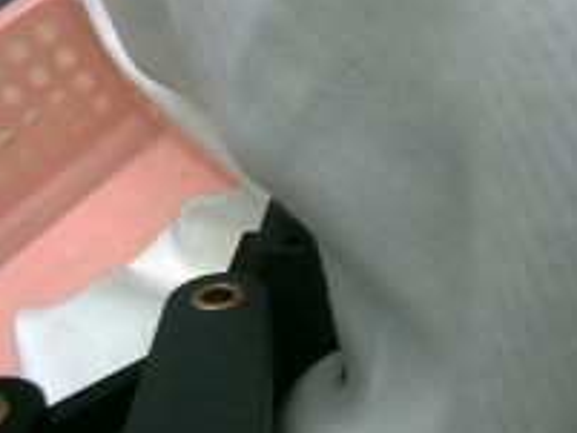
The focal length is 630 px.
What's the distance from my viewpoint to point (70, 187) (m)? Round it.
Point (70, 187) sits about 0.33m away.

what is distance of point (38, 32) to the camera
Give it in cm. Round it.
30cm or so.

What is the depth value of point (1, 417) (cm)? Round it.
7cm.

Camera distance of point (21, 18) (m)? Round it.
About 0.29m.

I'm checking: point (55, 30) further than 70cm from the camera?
No

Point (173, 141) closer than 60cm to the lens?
Yes

